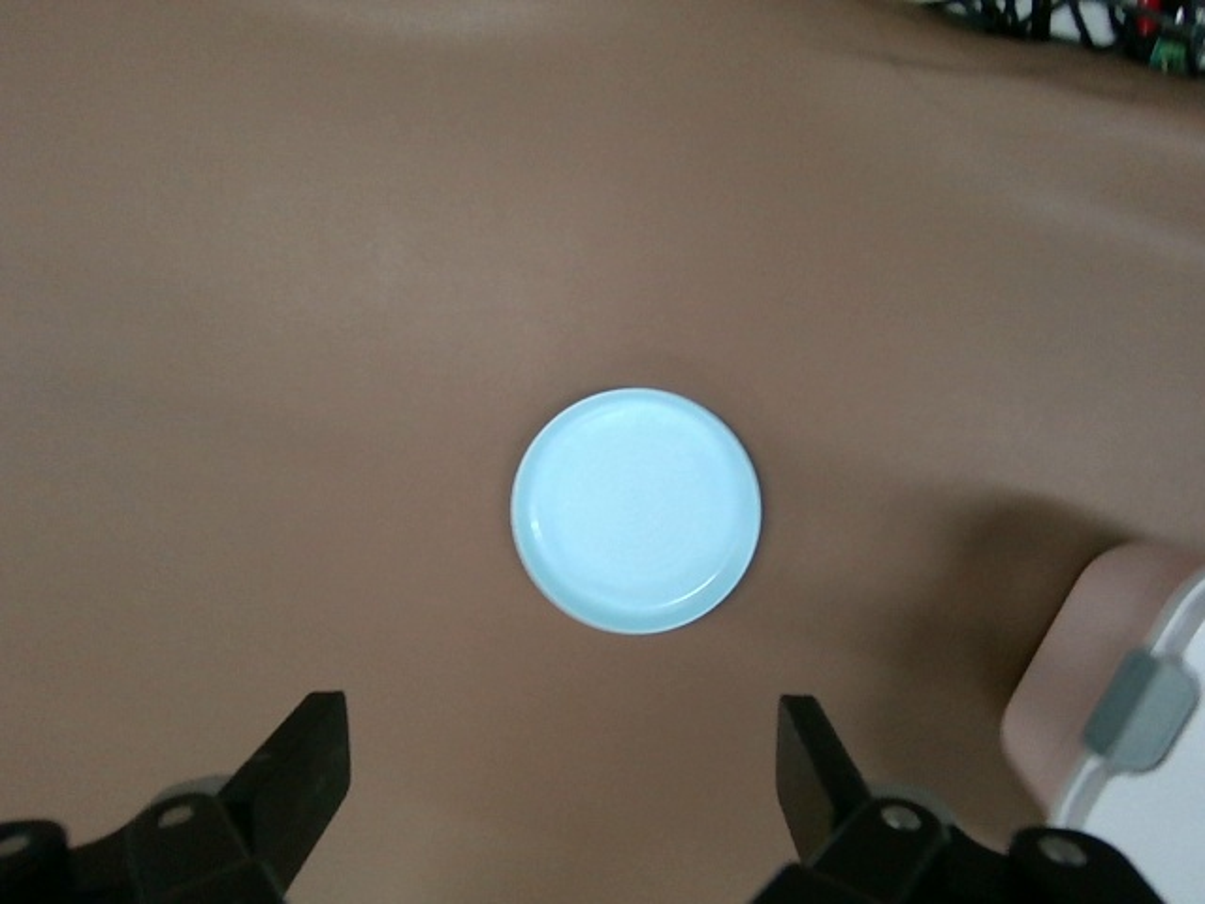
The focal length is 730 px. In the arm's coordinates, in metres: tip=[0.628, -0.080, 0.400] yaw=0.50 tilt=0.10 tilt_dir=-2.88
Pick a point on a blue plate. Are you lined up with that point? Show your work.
Blue plate: at (637, 511)
Spot straight below the gripper: (645, 506)
Error right in the picture ≈ -0.006 m
Error up in the picture ≈ -0.005 m
Picture right, in the arm's axes = (cos(yaw), sin(yaw)) = (cos(0.50), sin(0.50)) = (0.878, 0.479)
Picture up, in the arm's axes = (-sin(yaw), cos(yaw)) = (-0.479, 0.878)
Move = error right * picture right + error up * picture up = -0.006 * (0.878, 0.479) + (-0.005) * (-0.479, 0.878) = (-0.003, -0.007) m
New position = tip + move = (0.628, -0.080) + (-0.003, -0.007) = (0.625, -0.087) m
Length of the move = sqrt((-0.003)^2 + (-0.007)^2) = 0.008 m
Lined up (within 0.02 m)? 0.008 < 0.02, so yes
